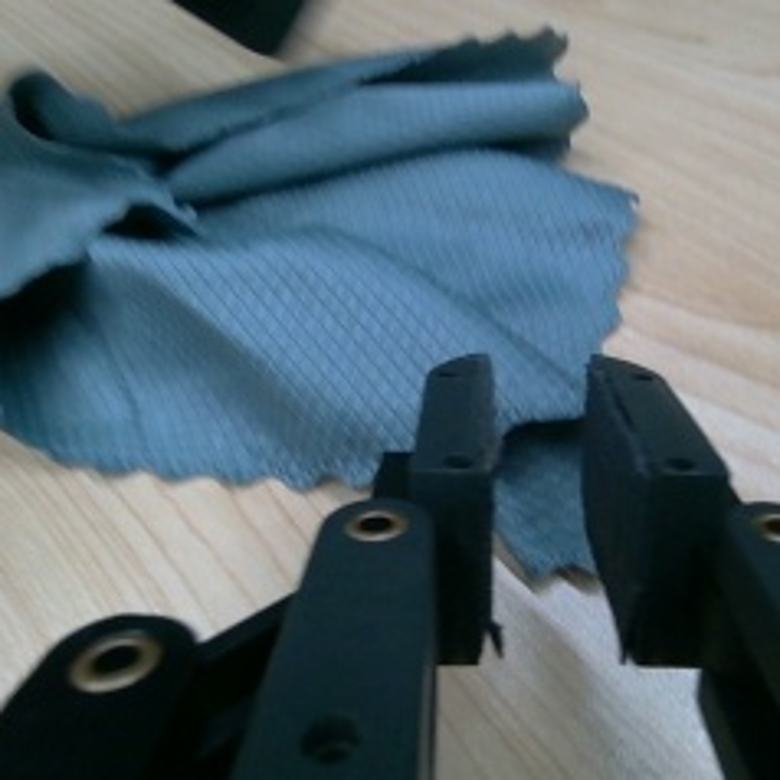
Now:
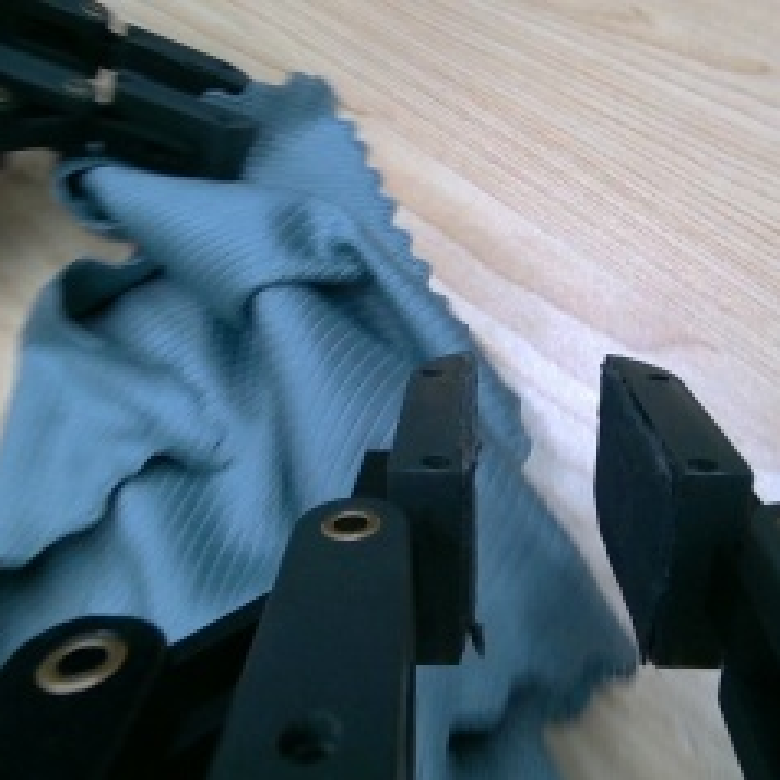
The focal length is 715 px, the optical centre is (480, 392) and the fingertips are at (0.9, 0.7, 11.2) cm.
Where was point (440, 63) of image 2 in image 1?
[416, 26]
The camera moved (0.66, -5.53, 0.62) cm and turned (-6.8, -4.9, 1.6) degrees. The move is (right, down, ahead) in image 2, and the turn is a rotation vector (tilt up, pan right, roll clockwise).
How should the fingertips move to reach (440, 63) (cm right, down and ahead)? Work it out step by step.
Same point in image 1: (416, 26)
Lens distortion: small
Corrected for the turn = (416, 26) rotated by (6.8, 4.9, -1.6) degrees = (463, -85)
Disparity in y = -85 - 63 = -148 px
Pixels from centre = -85 - 392 = -477 px
Depth = (focal length * move down - pixels from centre * move ahead) / disparity = (715 * (-5.53) - (-477) * 0.62) / (-148) = (-3953.95 - (-295.74)) / (-148) = -3658.21 / (-148) = 24.7 cm
Right of the camera = (x - centre x) * depth / focal length = (440 - 480) * 24.7 / 715 = -1.4 cm
Down from the camera = (y - centre y) * depth / focal length = (63 - 392) * 24.7 / 715 = -11.4 cm
Offset = (right, down, depth) - fingertips = (-1.4, -11.4, 24.7) - (0.9, 0.7, 11.2) = (-2.3, -12.1, 13.5) cm
If I closed now, would that point be between the fingertips? no
